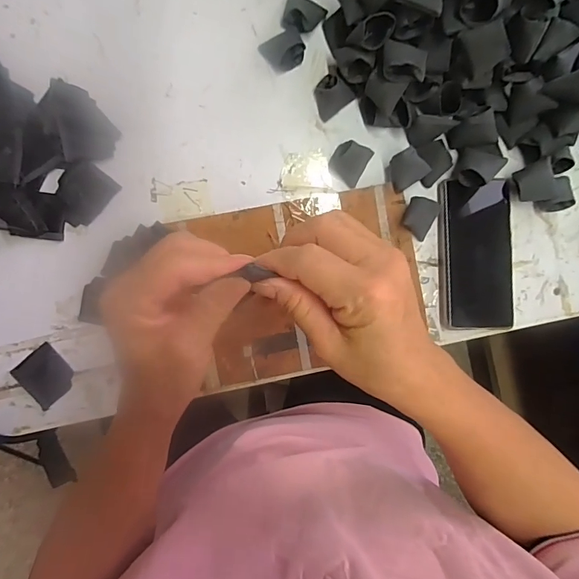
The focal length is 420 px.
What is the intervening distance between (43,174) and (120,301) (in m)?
0.313

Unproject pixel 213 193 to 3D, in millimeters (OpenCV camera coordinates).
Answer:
(-82, -103, 451)

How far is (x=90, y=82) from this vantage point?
44.5 centimetres

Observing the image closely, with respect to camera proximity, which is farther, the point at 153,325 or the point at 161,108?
the point at 161,108

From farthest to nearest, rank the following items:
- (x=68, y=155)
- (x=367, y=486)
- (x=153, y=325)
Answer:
(x=68, y=155) → (x=367, y=486) → (x=153, y=325)

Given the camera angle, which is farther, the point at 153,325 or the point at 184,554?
the point at 184,554

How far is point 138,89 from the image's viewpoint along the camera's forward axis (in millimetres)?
446

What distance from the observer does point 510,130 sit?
0.459 m

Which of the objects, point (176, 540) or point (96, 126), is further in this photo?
point (96, 126)

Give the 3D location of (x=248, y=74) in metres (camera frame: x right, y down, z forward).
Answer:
(-0.044, -0.232, 0.459)

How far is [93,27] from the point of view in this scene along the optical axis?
1.493ft

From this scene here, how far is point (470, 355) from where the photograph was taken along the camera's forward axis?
1240 millimetres

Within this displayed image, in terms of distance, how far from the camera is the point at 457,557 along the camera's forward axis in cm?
25.1

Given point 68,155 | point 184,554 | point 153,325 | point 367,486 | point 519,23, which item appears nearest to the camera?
point 153,325

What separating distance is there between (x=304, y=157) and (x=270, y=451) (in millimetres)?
303

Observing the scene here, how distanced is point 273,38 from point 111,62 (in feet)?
0.578

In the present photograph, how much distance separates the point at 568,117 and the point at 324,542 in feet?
1.482

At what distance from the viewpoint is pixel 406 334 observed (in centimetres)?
21.4

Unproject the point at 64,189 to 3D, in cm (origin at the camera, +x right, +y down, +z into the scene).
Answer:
(-23.8, -10.5, 43.9)

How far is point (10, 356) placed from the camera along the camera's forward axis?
43.4 cm

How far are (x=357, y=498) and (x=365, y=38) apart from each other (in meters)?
0.404

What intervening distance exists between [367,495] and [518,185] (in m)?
0.347

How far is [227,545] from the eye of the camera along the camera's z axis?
26.6 cm
